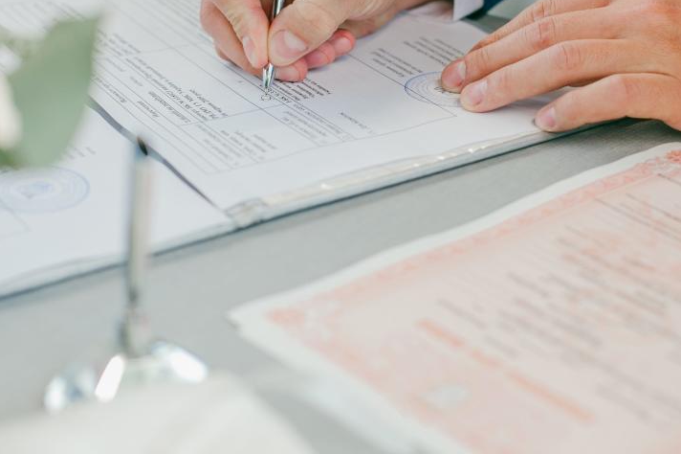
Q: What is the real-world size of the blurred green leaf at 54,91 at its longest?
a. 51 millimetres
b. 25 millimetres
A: a
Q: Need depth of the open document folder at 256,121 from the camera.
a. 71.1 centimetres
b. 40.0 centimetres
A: a
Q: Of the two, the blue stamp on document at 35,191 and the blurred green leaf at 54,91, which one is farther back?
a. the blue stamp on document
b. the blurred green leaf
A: a
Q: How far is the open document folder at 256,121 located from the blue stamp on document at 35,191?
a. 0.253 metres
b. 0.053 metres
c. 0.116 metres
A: c
